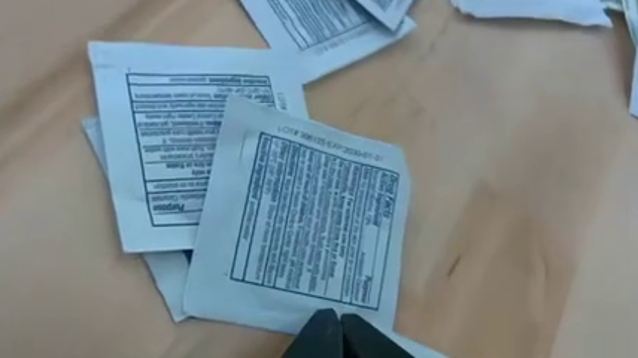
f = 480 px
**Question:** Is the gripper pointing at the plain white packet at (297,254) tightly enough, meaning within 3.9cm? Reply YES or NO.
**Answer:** YES

